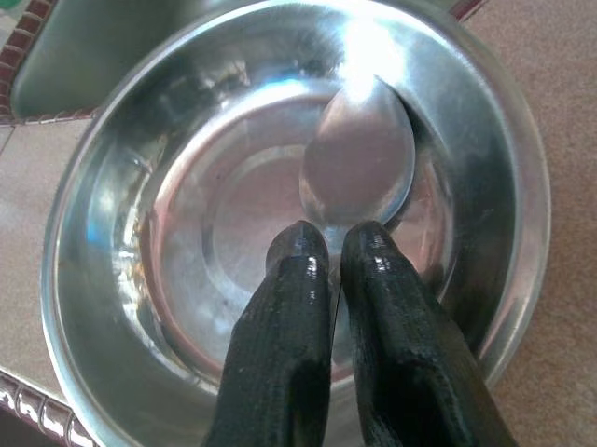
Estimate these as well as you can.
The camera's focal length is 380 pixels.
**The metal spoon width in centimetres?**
4.5 cm

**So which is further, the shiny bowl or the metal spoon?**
The shiny bowl

